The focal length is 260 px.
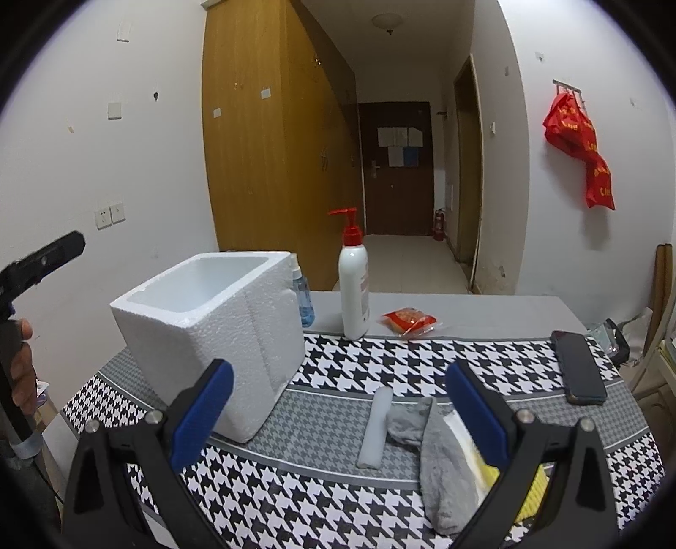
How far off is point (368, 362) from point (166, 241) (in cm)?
133.6

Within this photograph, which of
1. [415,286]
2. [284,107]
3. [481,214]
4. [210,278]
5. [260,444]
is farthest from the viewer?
[415,286]

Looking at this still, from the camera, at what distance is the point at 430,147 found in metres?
3.14

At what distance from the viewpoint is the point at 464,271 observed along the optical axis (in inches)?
97.12

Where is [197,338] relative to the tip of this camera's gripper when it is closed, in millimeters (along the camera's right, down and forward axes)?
(-109, 3, 46)

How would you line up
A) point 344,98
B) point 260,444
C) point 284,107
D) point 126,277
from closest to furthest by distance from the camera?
point 260,444 < point 126,277 < point 284,107 < point 344,98

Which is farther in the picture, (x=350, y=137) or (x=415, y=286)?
(x=350, y=137)

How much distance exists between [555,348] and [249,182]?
1.58 metres

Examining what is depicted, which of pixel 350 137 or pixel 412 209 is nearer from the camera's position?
pixel 350 137

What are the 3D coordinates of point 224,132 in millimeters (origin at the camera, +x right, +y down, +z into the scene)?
(-702, -951, 1274)

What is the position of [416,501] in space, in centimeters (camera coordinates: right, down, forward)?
(7.1, 19.5, 16.8)

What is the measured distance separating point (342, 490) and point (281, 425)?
0.356ft

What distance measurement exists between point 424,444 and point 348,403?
11.4 centimetres

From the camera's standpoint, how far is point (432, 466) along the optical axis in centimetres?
18.7

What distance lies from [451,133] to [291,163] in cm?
229.3

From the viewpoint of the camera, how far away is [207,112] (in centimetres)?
122.4

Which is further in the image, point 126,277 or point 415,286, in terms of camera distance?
point 415,286

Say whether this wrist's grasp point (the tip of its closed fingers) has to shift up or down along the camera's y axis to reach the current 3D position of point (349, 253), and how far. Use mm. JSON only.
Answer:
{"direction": "up", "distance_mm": 84}

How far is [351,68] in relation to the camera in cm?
267.2

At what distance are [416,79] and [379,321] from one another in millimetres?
3947

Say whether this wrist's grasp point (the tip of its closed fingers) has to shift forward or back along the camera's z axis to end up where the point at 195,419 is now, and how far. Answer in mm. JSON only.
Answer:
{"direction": "back", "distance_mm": 58}

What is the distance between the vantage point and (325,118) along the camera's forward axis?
6.128 ft

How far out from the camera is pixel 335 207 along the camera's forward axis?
7.601ft

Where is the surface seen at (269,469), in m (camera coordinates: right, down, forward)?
(-0.070, 0.186, 0.210)

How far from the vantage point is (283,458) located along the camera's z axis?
0.22m

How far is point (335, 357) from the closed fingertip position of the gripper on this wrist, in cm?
25.3

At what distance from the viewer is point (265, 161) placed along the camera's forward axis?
1313 millimetres
